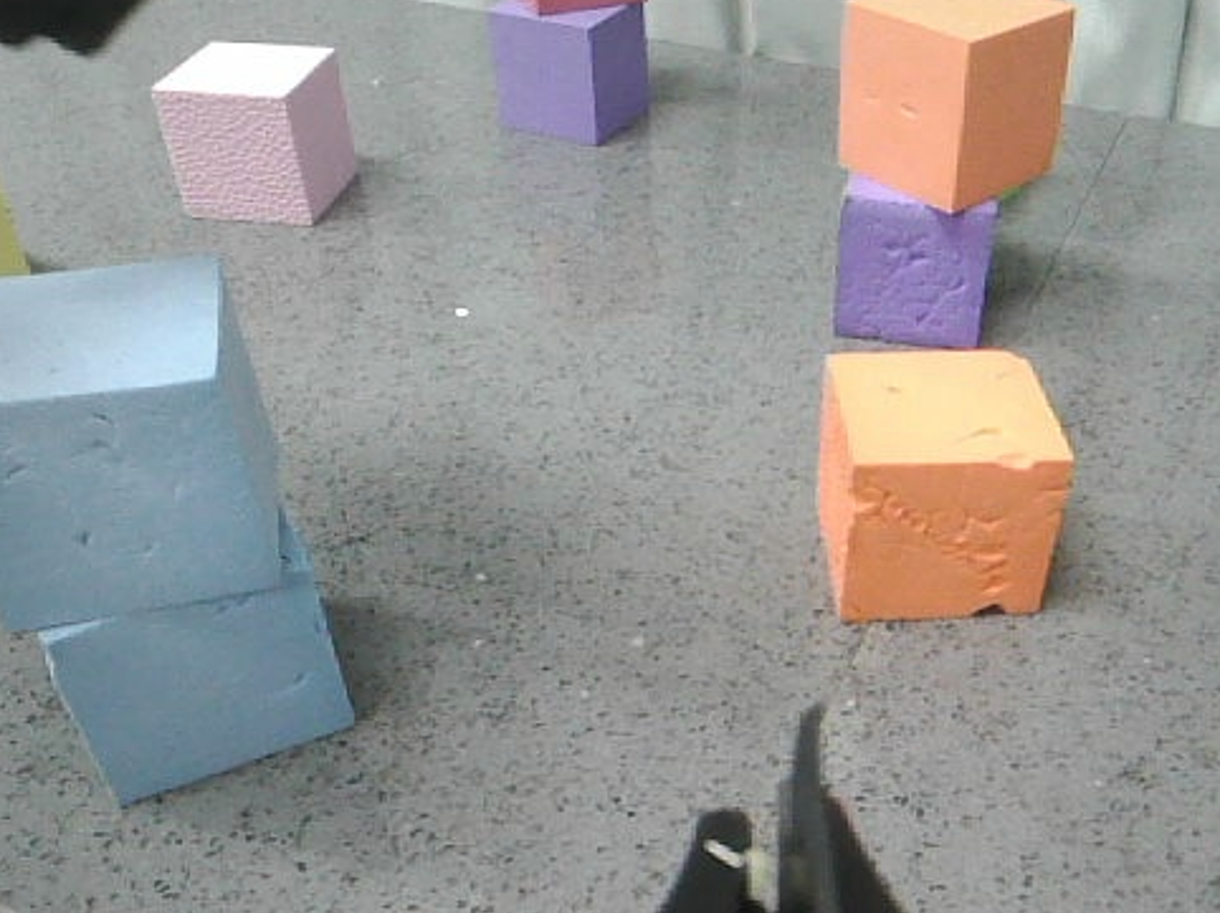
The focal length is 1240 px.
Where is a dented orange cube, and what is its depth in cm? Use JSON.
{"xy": [952, 72], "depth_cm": 43.3}
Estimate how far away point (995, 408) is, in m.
0.365
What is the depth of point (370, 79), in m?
0.723
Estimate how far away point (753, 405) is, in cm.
47.2
